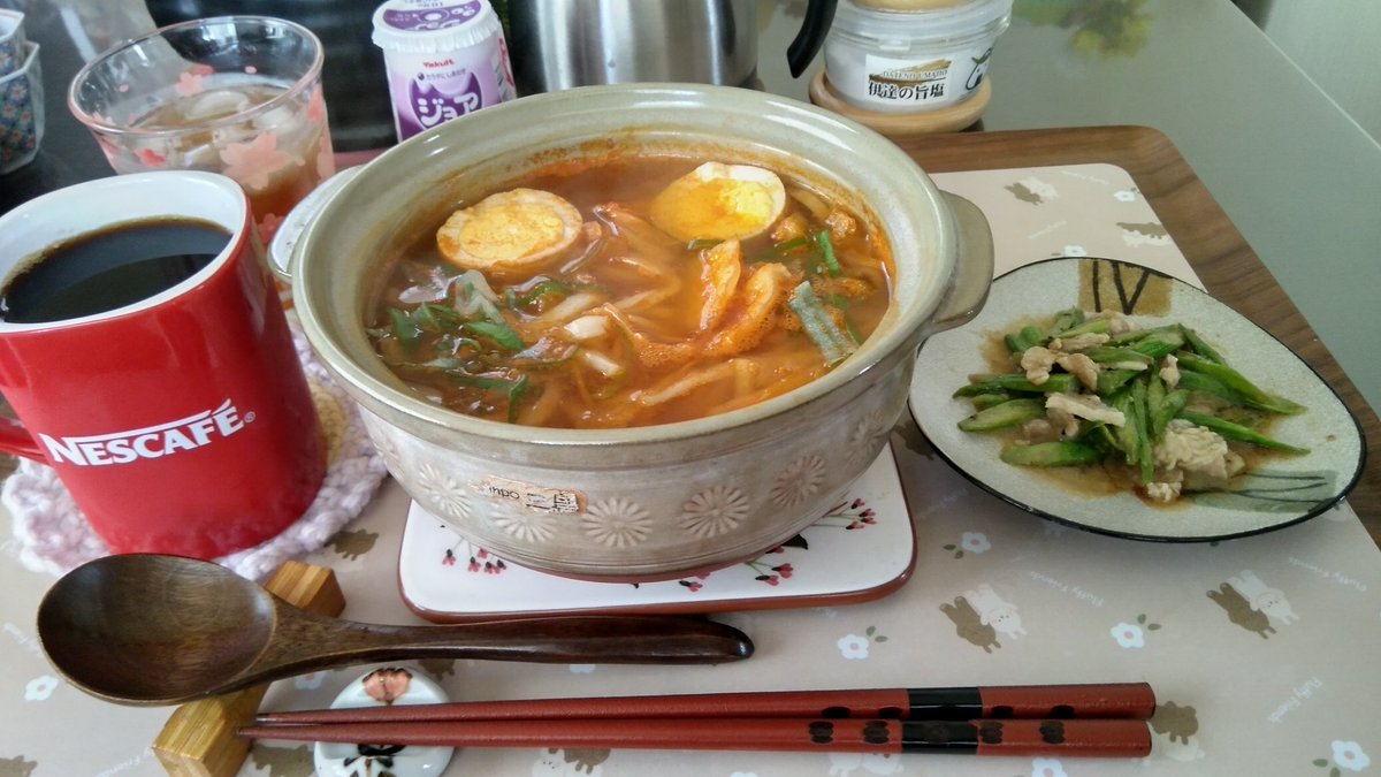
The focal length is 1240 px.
Operator: Is the square ceramic trivet plate near (x=767, y=579) more distant from the camera than 22 centimetres? True or false?
Robot: True.
Operator: Can you tell how far the spot at pixel (x=239, y=619) is from the camera, in cm?
Robot: ~32.6 centimetres.
Operator: What distance separates the square ceramic trivet plate near (x=767, y=579) from the wooden spoon near (x=276, y=637), in cm?
Robot: ~13.0 centimetres.
Operator: What's the range from the camera to the spot at pixel (x=917, y=638), in cm?
Robot: ~33.4 centimetres.
Operator: In this picture, how far from the camera is the wooden spoon, in cm?
Robot: ~31.9 centimetres.
